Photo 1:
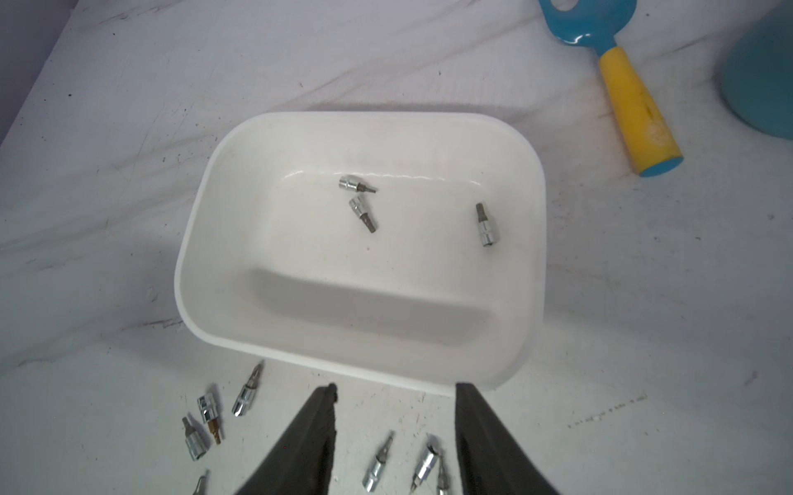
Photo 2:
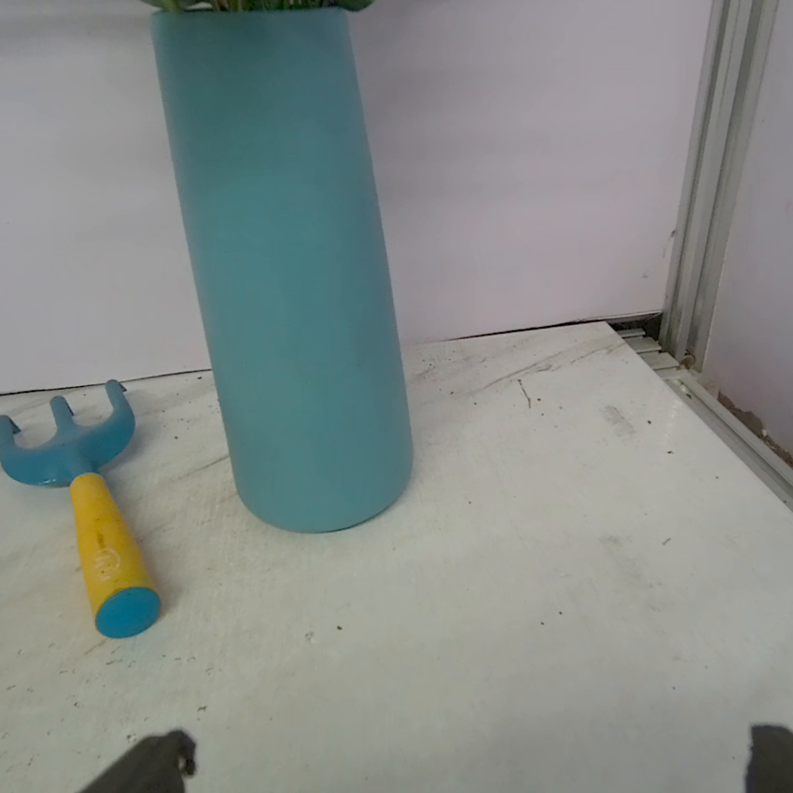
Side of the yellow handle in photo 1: right.
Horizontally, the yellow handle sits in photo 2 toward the left.
